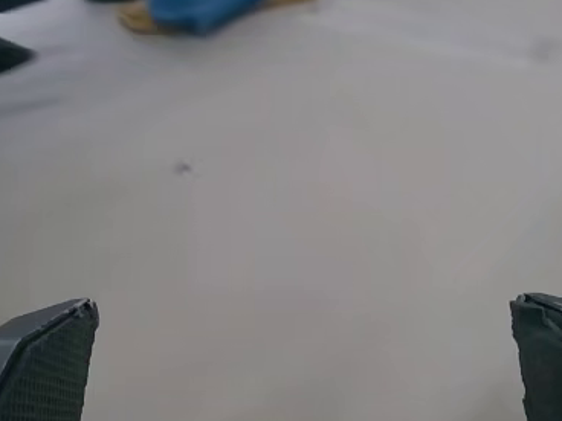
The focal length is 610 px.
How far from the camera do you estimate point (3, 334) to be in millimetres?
75

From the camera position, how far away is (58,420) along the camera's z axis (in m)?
0.078

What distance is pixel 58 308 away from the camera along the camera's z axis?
0.090m

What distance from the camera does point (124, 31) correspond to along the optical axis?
448mm

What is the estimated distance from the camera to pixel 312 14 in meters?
0.439

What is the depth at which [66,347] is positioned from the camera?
84 mm
